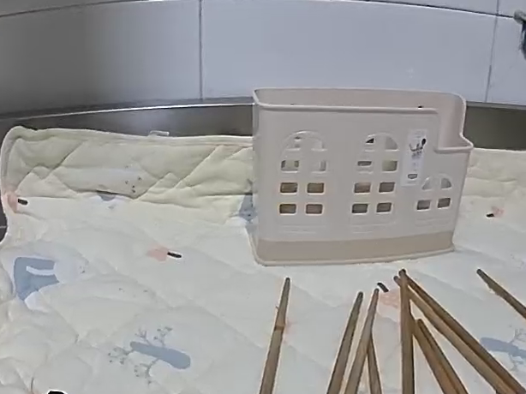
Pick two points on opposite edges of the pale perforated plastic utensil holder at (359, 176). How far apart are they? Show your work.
Actual span ≈ 15.7 cm
Opposite edges: (362, 89), (362, 261)
Span in the image = 261 − 89 = 172 px
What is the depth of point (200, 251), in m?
0.475
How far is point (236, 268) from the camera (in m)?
0.457
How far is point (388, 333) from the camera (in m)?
0.386
